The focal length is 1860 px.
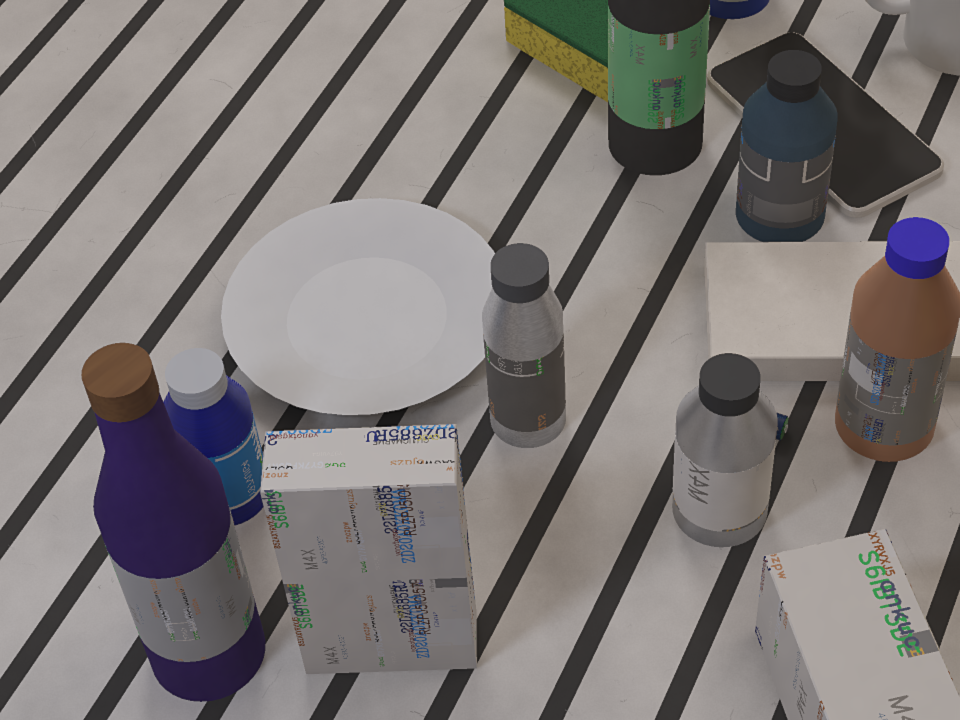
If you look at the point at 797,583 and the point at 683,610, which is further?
the point at 683,610

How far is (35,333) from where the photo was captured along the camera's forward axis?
111.0cm

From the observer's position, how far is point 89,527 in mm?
1018

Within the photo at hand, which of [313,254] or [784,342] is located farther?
[313,254]

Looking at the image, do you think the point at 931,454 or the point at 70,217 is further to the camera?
the point at 70,217

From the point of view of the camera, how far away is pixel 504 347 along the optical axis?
3.188 feet

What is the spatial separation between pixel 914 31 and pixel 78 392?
0.581 metres

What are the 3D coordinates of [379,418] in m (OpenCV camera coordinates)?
(-0.057, 0.033, 1.055)

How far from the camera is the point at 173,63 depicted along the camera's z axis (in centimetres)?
125.8

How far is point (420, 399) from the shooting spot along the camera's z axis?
1.039m

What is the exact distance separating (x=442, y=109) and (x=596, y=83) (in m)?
0.102

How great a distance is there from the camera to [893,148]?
3.798ft

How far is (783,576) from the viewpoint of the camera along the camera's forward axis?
2.920 feet

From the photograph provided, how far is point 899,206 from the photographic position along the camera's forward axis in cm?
113.7

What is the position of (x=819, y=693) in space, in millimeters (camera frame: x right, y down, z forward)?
(155, 152, 849)

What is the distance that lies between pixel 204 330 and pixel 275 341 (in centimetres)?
4.9

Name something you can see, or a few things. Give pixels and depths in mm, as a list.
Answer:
- bottle (786,152): 1062 mm

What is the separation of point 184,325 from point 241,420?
16.3cm
